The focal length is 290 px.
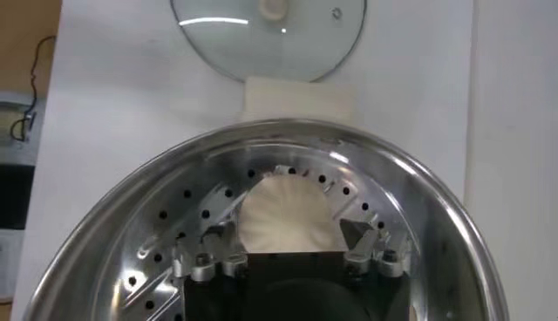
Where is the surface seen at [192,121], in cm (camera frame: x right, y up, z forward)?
(-11.8, 5.9, 38.3)

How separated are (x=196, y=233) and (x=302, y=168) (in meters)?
0.103

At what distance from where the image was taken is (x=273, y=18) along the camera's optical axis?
15.10 inches

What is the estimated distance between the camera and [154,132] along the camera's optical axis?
0.375 meters

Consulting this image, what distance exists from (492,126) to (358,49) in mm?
249

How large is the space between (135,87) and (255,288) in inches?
13.19

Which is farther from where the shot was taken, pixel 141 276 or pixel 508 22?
pixel 508 22

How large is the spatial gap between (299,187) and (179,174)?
0.099 metres

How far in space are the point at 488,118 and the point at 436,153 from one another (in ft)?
0.367

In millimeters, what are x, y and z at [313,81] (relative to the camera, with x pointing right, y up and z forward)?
(47, 122, 417)

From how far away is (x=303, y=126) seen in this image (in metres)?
0.177

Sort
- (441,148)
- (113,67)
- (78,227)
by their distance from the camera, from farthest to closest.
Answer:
(441,148) → (113,67) → (78,227)

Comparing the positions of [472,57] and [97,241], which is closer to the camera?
[97,241]

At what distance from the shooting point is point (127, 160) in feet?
1.202

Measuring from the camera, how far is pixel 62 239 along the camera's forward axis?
347 millimetres

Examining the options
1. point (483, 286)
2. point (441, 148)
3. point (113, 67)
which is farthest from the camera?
point (441, 148)

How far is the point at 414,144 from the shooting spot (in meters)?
0.435

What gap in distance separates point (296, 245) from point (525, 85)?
1.642ft

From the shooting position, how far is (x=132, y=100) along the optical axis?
373 millimetres

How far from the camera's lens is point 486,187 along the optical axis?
0.447 metres

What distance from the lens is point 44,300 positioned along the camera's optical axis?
150 mm

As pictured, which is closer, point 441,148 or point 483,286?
point 483,286

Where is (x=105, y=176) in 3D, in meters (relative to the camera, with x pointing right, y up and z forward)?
(-0.222, -0.014, 0.361)
